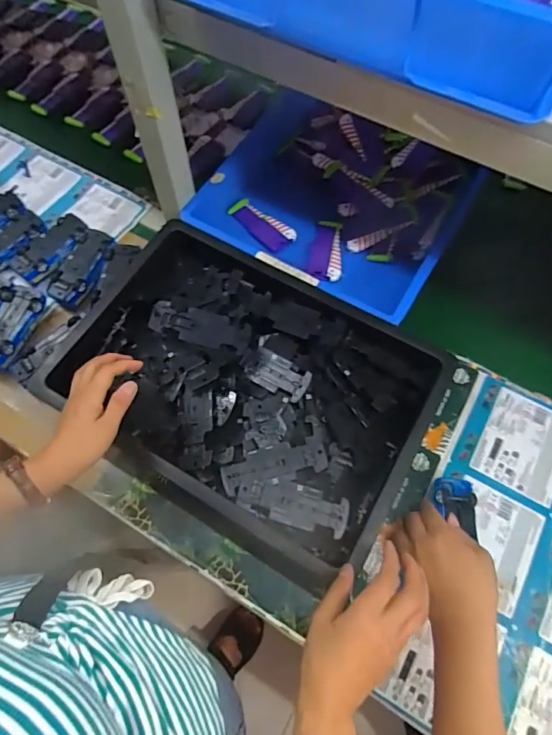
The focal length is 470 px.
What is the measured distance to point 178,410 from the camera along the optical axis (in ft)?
1.844

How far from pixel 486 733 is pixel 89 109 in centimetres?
108.8

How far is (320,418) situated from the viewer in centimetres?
59.5

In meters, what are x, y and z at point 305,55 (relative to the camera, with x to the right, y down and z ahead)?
(0.028, -0.291, 0.434)

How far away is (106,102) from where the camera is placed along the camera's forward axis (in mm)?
877

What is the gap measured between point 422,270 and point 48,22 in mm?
984

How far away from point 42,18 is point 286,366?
100.4 centimetres

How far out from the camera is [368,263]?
0.752 meters

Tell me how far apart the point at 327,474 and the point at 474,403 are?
0.255 metres

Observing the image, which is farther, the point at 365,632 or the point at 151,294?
the point at 151,294

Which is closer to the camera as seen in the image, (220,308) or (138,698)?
(138,698)

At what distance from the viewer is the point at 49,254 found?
0.712 metres

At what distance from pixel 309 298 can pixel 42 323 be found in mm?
410

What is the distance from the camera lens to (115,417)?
0.472 metres

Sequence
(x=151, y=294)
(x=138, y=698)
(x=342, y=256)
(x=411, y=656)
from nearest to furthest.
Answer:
(x=138, y=698)
(x=411, y=656)
(x=151, y=294)
(x=342, y=256)

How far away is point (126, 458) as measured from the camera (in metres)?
0.626

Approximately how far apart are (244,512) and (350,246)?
0.463m

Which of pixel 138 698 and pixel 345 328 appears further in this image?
pixel 345 328

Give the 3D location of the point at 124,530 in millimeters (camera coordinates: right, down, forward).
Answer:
(-273, 294, 838)

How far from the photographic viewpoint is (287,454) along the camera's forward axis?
1.848ft

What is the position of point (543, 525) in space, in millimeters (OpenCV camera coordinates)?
(344, 203, 597)

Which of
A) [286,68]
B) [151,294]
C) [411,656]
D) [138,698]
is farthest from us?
[151,294]

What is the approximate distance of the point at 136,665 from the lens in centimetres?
35.6
